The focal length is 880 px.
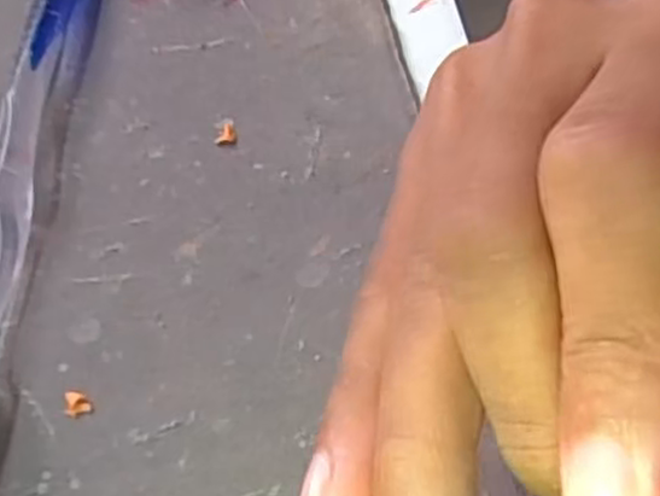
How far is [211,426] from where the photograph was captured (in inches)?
7.52

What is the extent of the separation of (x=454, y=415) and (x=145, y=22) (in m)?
0.178

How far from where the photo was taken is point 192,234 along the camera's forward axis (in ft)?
0.714

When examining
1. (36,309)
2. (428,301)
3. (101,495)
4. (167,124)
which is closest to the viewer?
(428,301)

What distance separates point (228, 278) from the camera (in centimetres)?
21.1

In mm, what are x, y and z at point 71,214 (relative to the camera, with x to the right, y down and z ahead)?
(-64, -8, 224)

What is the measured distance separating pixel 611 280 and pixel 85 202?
0.156 meters

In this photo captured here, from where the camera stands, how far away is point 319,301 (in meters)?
0.205

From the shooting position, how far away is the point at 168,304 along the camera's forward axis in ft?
0.681

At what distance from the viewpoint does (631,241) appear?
0.101 metres

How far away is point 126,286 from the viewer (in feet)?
0.695

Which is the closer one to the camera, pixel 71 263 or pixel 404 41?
pixel 71 263

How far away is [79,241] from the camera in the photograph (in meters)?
0.219

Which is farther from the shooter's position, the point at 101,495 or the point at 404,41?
the point at 404,41

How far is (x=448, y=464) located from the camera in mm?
117

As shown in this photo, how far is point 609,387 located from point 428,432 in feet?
0.088

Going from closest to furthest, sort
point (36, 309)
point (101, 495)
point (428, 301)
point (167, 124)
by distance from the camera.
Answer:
point (428, 301), point (101, 495), point (36, 309), point (167, 124)

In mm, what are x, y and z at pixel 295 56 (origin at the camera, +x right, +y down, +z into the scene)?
(-9, -54, 247)

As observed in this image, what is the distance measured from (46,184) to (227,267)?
5.5 cm

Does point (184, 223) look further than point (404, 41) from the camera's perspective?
No

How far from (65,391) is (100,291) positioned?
2.5cm

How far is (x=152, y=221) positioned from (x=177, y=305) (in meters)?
0.026

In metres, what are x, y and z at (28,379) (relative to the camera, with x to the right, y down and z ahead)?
(-0.066, 0.029, 0.201)
